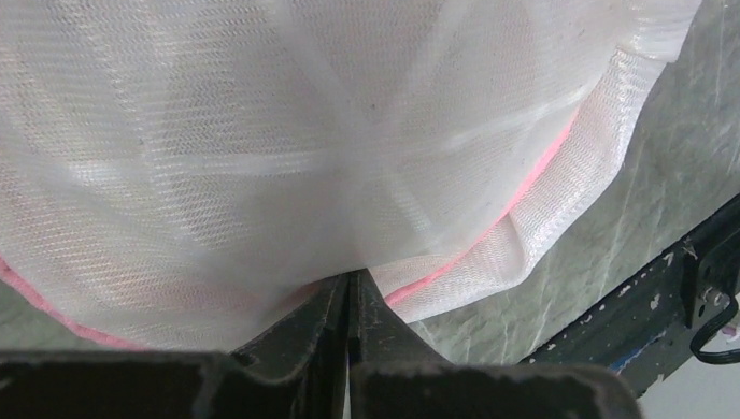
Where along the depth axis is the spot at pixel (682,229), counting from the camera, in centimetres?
approximately 28.2 cm
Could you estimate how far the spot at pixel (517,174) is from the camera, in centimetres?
approximately 13.4 cm
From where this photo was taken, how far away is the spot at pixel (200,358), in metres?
approximately 0.035 m
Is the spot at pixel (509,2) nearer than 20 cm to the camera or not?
yep
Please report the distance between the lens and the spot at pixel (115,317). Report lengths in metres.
approximately 0.110 m
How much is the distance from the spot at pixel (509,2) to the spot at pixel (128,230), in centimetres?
approximately 9.4 cm
